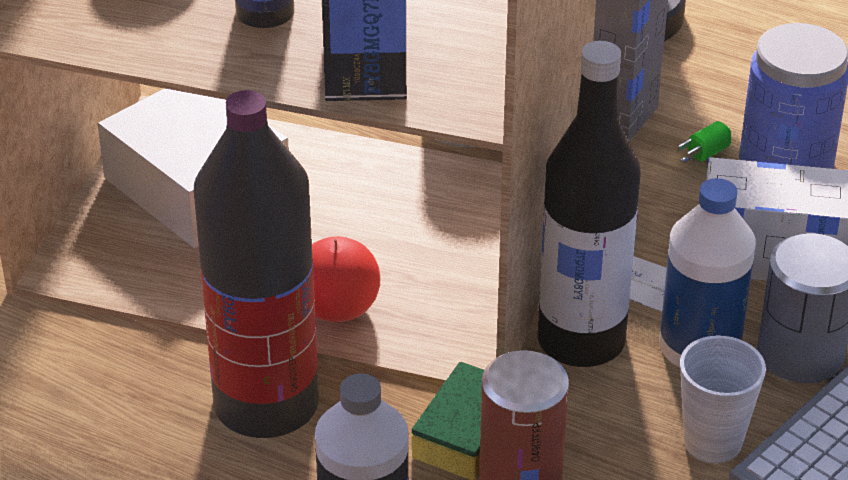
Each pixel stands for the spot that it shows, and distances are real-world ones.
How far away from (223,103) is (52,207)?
0.602 feet

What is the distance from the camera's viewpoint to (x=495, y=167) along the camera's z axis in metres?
1.968

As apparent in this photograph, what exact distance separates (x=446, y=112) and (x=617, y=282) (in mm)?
228

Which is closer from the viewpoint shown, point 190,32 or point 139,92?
point 190,32

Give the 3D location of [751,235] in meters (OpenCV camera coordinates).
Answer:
(0.267, -0.004, 1.714)

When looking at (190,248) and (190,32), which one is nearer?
(190,32)

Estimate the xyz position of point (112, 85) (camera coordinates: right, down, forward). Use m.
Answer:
(-0.293, -0.145, 1.974)

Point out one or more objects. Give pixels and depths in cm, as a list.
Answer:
- jar [795,97]: 187.6 cm

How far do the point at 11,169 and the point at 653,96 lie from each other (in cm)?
62.5

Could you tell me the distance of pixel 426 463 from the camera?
169.4 centimetres

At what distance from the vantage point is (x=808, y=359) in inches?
68.43

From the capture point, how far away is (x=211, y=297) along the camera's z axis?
1.634m

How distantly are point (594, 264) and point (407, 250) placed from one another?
235 millimetres

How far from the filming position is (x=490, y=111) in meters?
1.604

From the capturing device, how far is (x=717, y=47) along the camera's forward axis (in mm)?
2124

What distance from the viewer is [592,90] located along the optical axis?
1615 millimetres

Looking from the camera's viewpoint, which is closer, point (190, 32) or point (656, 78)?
point (190, 32)

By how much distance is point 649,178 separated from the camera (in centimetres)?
196.7
